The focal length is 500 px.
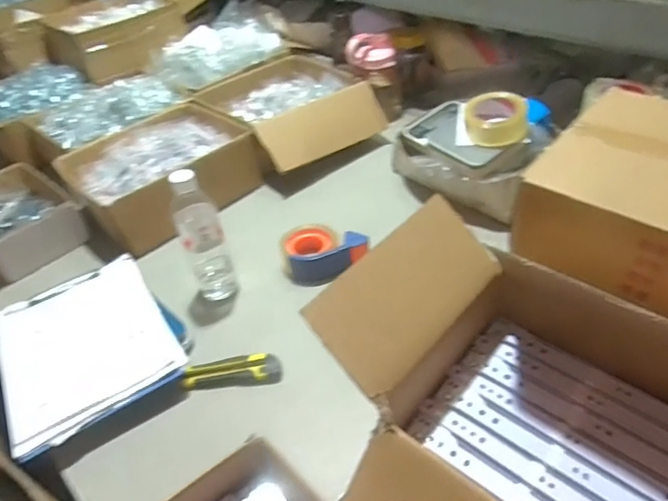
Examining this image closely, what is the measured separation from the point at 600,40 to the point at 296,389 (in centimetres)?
82.9

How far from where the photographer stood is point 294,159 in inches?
42.27

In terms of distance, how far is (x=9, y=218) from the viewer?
0.938m

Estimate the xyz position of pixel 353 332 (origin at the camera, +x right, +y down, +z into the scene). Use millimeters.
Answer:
(19, 79, 482)

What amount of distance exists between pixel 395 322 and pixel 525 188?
19.7 centimetres

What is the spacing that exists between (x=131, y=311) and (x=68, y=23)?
3.548 feet

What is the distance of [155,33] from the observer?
1.431 metres

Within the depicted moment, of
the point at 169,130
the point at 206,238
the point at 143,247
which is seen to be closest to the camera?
the point at 206,238

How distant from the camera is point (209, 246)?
77.1cm

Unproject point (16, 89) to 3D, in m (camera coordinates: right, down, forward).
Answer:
(-0.796, -0.404, 1.276)

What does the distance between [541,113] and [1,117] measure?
119.4cm

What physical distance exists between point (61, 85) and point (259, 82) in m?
0.498

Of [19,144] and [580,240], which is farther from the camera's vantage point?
[19,144]

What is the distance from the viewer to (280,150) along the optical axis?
3.446ft

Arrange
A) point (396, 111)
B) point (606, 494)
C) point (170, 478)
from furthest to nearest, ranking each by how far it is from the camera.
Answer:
point (396, 111) → point (170, 478) → point (606, 494)

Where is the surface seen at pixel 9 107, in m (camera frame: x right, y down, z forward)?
(-0.767, -0.339, 1.207)

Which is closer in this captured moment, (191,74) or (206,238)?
(206,238)

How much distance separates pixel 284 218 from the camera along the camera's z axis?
101.4 cm

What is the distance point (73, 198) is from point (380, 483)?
846mm

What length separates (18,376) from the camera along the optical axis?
71.1cm

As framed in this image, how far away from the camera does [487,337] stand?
2.033ft

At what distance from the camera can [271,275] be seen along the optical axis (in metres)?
0.874

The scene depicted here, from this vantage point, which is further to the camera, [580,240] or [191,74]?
[191,74]
